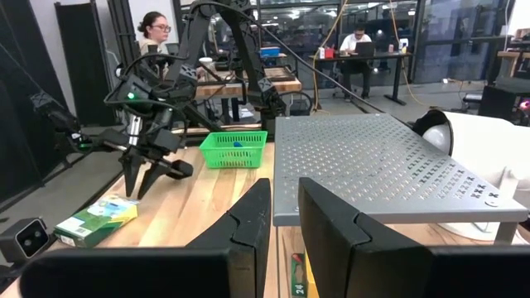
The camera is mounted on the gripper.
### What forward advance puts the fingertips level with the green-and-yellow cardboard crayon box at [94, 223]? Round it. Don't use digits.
Twenty-six centimetres

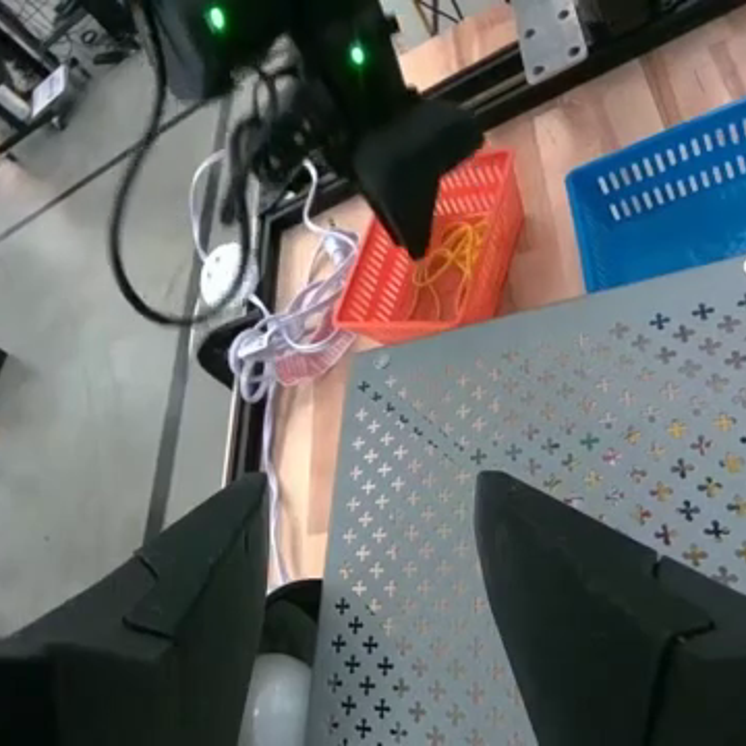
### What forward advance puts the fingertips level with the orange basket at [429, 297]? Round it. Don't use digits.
Forty-three centimetres

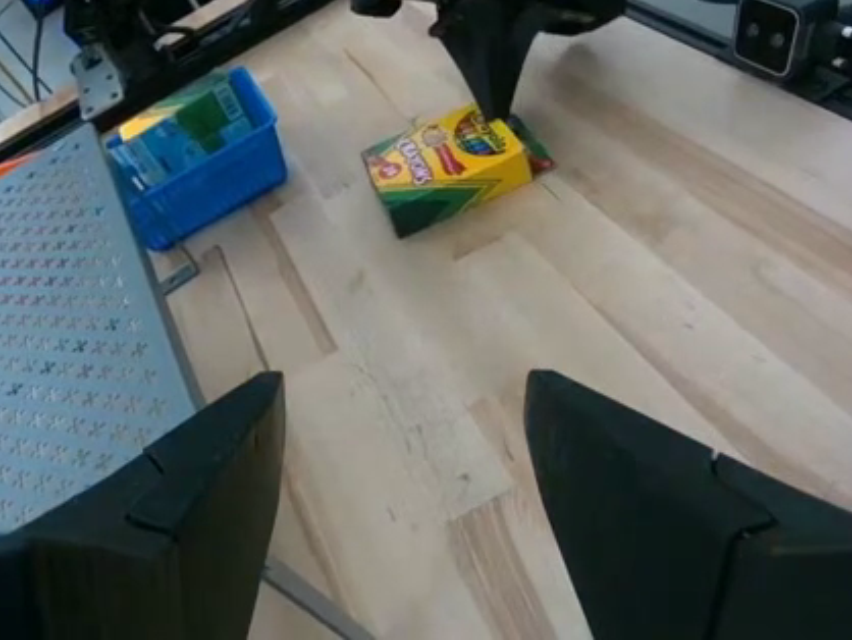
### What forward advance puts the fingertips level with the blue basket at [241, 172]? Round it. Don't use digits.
Forty-one centimetres

